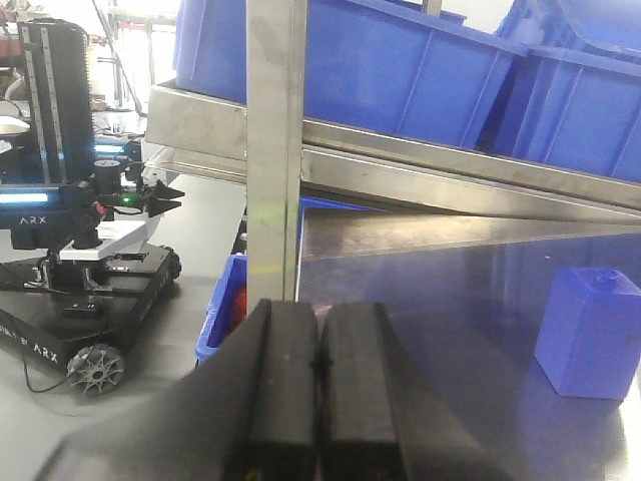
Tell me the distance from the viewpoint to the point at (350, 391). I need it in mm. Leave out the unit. 80
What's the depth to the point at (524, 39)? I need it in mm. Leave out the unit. 780
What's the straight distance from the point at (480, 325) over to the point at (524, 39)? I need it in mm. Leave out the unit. 572
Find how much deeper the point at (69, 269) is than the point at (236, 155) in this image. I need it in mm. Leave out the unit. 849
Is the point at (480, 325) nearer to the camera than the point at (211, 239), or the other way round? point at (480, 325)
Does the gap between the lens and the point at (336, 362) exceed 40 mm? yes
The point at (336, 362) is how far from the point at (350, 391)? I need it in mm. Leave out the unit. 9
